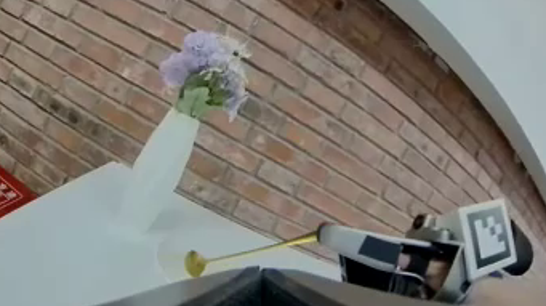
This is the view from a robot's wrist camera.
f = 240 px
How wide does the vase measure? Reply in plain English.
=> For the vase, the width is 7.5 centimeters.
